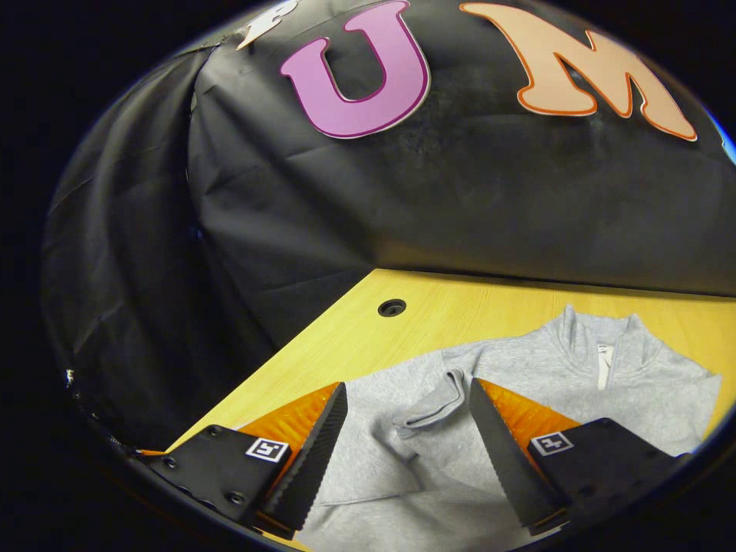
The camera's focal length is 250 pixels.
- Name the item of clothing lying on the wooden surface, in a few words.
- a grey sweatshirt
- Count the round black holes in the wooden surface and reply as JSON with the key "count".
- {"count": 1}
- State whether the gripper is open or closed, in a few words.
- The gripper is open.
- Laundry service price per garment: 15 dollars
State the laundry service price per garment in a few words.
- 15 dollars
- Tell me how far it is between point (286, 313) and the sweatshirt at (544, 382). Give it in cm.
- 62.8 centimetres.
